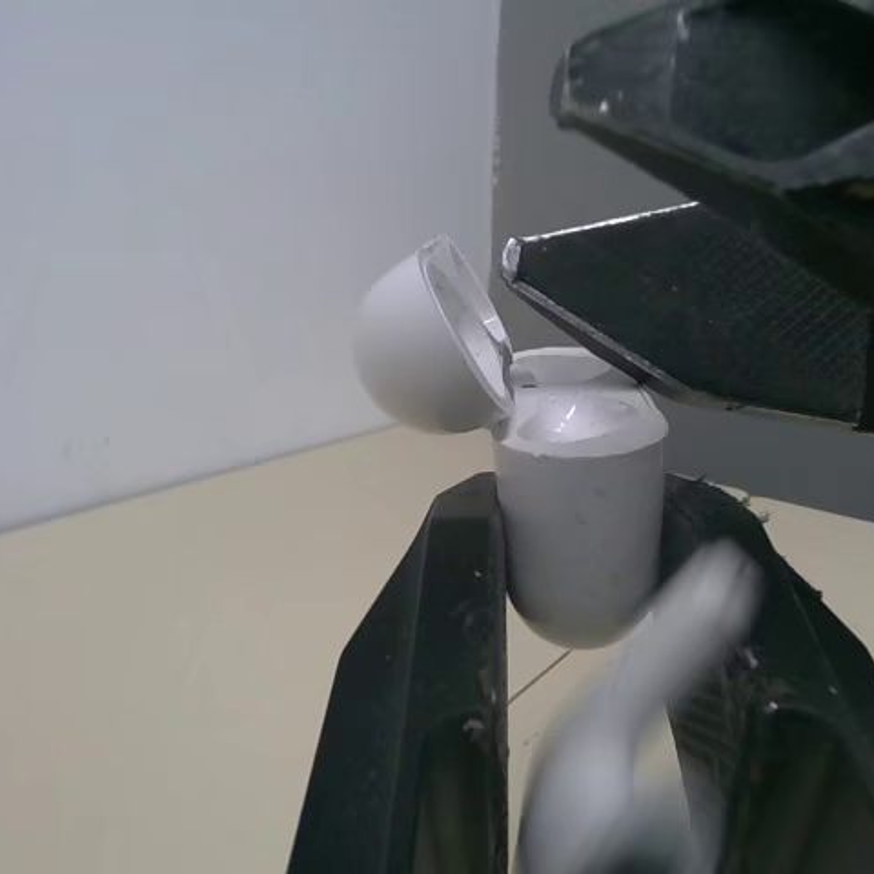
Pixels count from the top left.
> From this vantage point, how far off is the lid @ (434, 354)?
The lid @ (434, 354) appears at a camera distance of 3.1 inches.
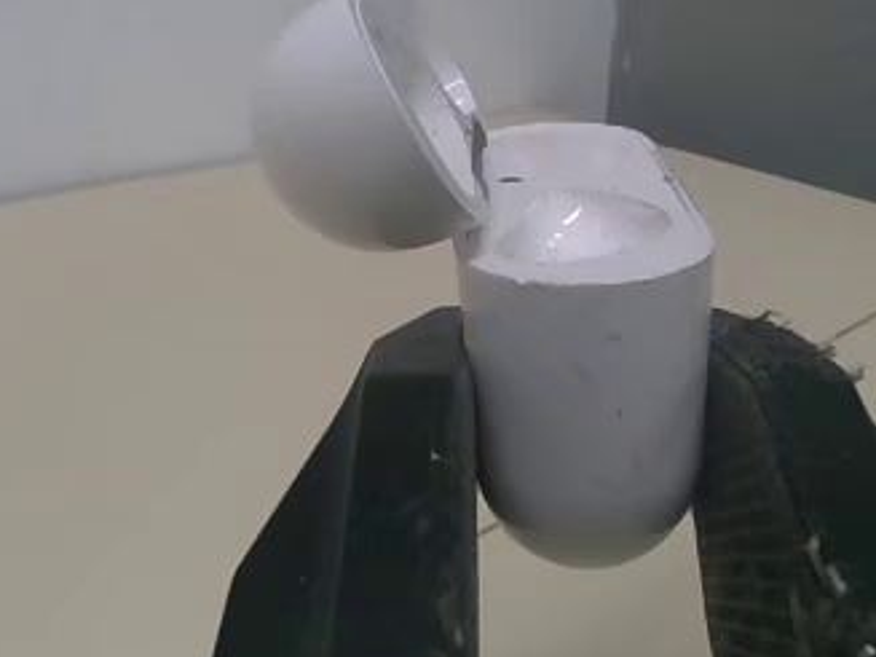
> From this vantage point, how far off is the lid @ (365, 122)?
The lid @ (365, 122) appears at a camera distance of 3.0 inches.
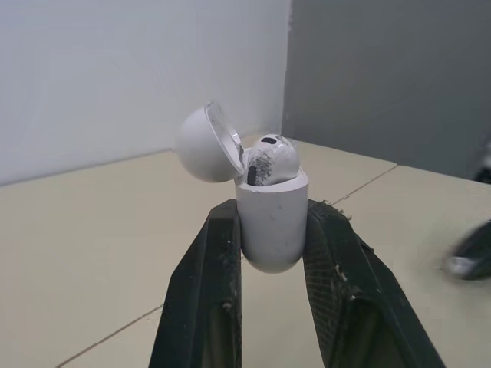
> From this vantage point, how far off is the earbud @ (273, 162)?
The earbud @ (273, 162) appears at a camera distance of 3.0 inches.
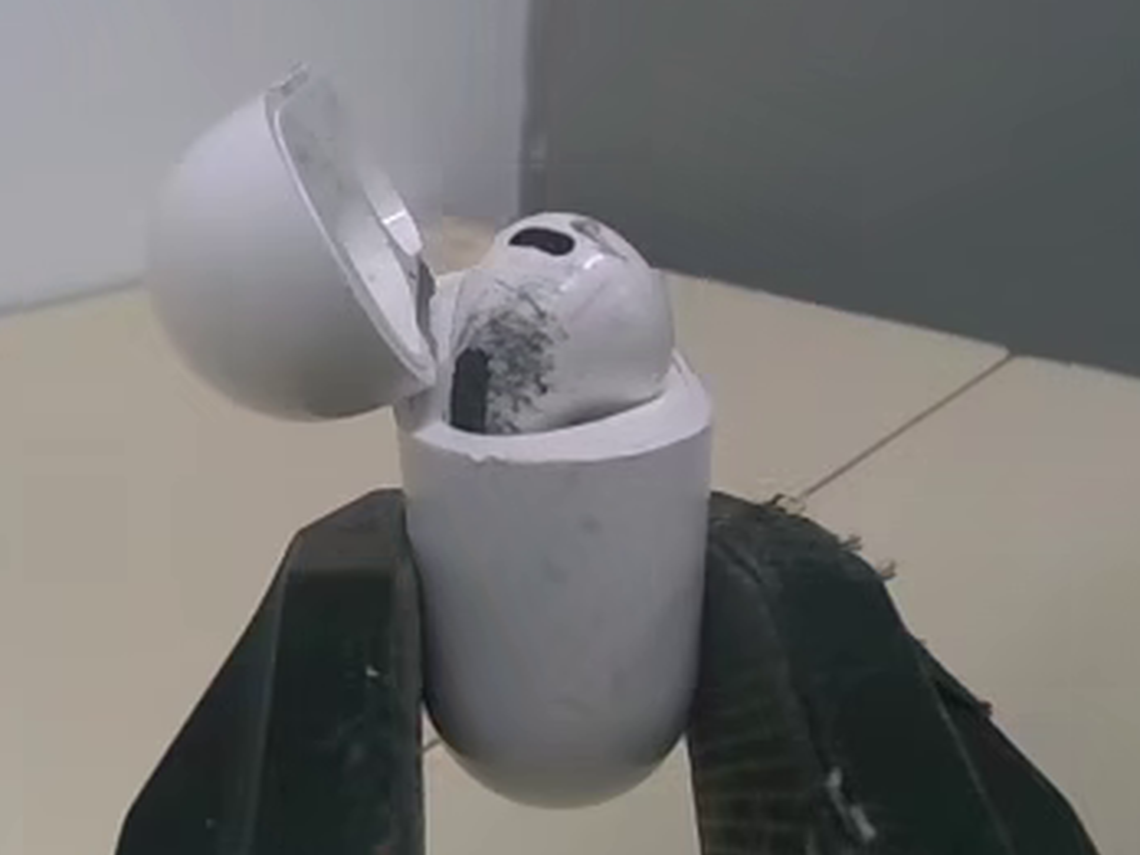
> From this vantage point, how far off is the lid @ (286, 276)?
The lid @ (286, 276) appears at a camera distance of 3.0 inches.
